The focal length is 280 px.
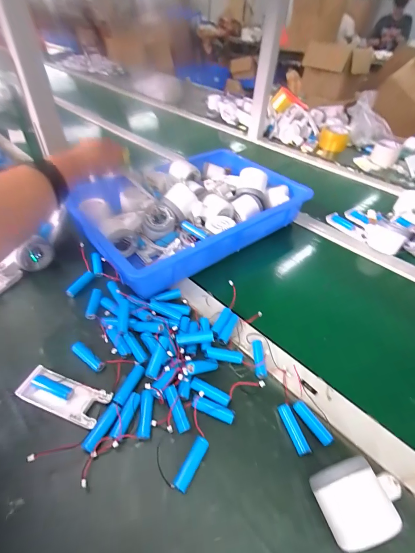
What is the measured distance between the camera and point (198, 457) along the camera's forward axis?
0.960 feet

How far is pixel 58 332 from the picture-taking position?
15.92 inches

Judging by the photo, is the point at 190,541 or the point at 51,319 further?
the point at 51,319

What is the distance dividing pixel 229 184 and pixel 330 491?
51.6cm

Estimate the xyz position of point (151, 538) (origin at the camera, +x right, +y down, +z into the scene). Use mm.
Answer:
(-53, 245, 261)

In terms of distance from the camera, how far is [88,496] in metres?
0.277

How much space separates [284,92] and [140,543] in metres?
1.247

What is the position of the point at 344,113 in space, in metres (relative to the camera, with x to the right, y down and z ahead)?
(0.498, -0.593, 1.016)

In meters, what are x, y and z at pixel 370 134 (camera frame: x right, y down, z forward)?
(0.560, -0.489, 0.960)

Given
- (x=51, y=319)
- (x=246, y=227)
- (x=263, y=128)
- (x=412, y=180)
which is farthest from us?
(x=263, y=128)

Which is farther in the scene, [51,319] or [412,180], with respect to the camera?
[412,180]

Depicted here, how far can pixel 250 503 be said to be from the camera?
277 mm

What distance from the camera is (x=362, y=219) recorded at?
0.643m

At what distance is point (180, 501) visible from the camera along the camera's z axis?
11.00 inches

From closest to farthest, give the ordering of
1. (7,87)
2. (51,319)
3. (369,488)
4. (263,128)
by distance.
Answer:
(369,488), (51,319), (263,128), (7,87)

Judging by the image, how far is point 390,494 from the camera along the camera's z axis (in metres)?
0.267

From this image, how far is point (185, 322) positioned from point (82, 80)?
6.641 feet

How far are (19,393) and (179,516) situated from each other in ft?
0.734

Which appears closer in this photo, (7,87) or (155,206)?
(155,206)

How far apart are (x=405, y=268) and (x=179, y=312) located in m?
0.445

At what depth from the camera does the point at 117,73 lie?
1704 mm

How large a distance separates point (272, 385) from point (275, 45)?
3.045 feet

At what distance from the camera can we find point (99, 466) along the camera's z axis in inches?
11.55
